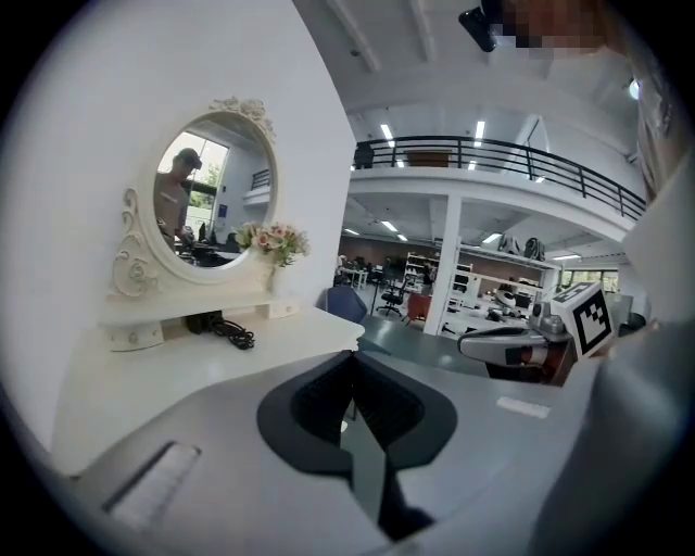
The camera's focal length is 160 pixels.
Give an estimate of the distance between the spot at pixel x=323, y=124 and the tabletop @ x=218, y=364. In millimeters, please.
about 1202 millimeters

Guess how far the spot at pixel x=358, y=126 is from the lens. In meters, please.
about 3.758 meters

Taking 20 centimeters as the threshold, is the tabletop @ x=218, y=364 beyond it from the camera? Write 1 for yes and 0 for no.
1

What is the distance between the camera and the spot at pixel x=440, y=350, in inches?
about 80.2 inches

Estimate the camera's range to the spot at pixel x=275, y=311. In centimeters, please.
about 63.0 centimeters

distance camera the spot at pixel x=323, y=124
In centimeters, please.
about 75.5 centimeters

